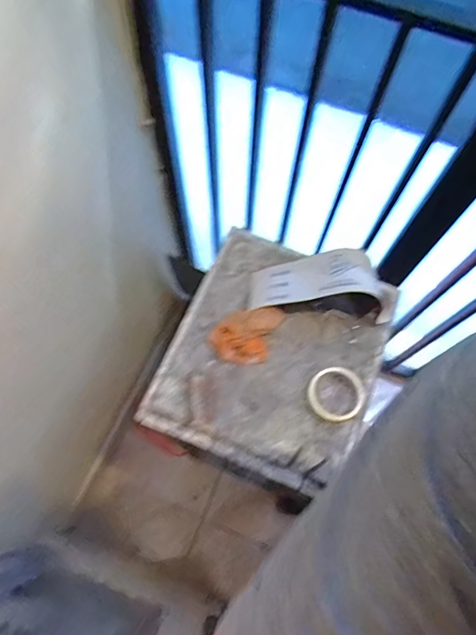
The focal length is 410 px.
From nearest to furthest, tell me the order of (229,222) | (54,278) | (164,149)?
(54,278) < (164,149) < (229,222)

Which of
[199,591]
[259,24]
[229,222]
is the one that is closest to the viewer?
[259,24]

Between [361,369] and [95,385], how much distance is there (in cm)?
71.3

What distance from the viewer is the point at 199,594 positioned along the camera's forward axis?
4.511ft

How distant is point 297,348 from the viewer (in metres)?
0.80

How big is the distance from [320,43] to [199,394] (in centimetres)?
58.7

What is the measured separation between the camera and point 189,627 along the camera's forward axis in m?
1.08

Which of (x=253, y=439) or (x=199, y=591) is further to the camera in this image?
(x=199, y=591)

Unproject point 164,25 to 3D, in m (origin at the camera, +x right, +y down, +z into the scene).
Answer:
(-0.117, -0.467, 0.687)

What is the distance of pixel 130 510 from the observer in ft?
4.76

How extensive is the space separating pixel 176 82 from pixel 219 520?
1.35m

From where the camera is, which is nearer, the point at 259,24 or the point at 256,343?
the point at 259,24

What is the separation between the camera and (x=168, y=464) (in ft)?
4.87

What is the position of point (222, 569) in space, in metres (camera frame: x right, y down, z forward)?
(-0.052, 0.874, 1.399)

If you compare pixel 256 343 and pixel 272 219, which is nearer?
pixel 256 343

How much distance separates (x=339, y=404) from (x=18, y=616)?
0.78 meters

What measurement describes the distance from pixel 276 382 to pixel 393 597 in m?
0.64

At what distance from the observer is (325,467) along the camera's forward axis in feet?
2.33

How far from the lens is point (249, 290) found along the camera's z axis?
0.84 m

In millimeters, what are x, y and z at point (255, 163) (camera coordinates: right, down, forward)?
(40, -340, 932)

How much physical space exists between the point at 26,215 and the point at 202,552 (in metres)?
1.26

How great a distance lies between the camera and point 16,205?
0.75 m

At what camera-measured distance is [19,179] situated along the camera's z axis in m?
0.72
